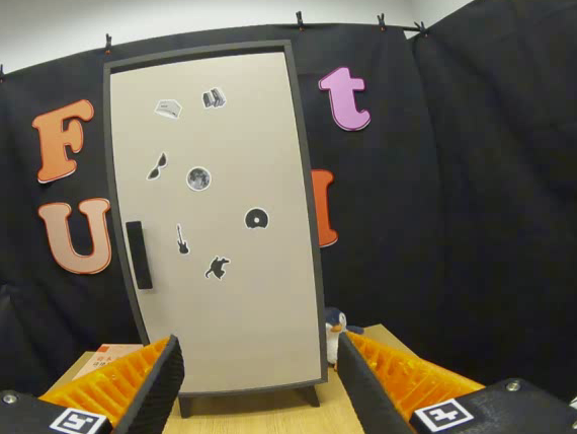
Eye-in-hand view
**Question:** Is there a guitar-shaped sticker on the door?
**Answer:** Yes, there is.

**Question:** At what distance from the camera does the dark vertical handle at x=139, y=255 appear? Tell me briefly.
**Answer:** Looks like 570 millimetres.

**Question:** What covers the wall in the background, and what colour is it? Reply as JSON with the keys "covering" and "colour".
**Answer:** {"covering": "cloth", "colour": "black"}

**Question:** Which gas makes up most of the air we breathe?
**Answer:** Nitrogen

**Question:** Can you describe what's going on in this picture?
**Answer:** A pale cabinet with a dark frame stands on a light wooden surface, with several stickers on its door. Behind it hangs black cloth decorated with colourful letters. Two orange gripper fingers with black-and-white markers reach in from the bottom.

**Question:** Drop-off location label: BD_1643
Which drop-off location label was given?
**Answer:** BD_1643

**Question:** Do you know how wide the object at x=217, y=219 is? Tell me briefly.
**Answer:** Probably around 350 millimetres.

